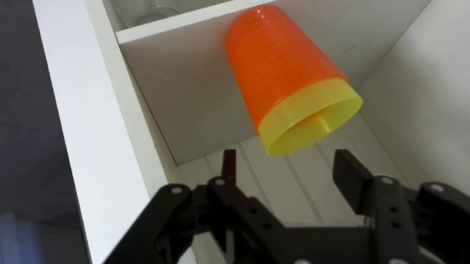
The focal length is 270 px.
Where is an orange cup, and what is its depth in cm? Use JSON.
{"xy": [281, 62], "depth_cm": 18.0}
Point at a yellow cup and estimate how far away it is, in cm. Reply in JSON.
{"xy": [293, 119], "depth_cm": 16.6}
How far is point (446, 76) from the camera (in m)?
0.328
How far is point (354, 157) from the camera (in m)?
0.147
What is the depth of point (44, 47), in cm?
56.7
